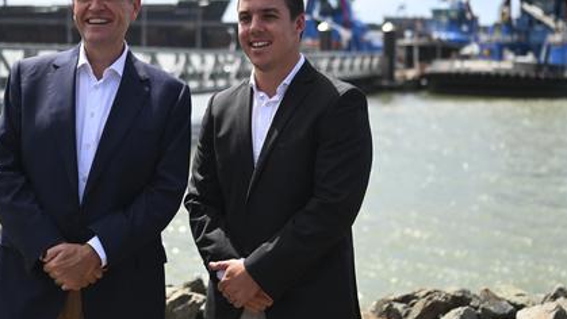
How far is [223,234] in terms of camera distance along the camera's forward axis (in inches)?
108

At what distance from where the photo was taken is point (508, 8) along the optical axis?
173 ft

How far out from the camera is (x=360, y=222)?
11327mm

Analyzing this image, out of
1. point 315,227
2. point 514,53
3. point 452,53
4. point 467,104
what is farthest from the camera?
point 452,53

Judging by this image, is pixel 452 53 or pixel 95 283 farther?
pixel 452 53

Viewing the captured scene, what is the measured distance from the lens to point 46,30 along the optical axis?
73396mm

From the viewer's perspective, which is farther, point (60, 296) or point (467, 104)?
point (467, 104)

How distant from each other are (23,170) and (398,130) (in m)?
22.4

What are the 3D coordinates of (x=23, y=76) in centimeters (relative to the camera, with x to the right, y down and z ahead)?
(-80, -26, 282)

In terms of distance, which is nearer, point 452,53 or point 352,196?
point 352,196

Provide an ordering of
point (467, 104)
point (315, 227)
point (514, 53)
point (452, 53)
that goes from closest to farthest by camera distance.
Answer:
point (315, 227) → point (467, 104) → point (514, 53) → point (452, 53)

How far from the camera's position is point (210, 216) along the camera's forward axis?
2.81 m

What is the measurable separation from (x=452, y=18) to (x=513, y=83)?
84.2 feet

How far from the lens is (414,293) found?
5321 millimetres

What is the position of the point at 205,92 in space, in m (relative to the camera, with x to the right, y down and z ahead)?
(-1.77, -1.51, 20.92)

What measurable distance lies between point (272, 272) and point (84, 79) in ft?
2.73

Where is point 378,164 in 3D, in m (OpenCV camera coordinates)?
(1.77, 0.09, 17.56)

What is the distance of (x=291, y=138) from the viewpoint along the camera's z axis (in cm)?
265

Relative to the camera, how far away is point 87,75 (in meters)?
2.80

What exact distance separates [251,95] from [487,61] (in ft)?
144

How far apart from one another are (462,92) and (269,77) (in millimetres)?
40662

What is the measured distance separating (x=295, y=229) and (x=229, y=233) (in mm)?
283

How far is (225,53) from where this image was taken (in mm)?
23238
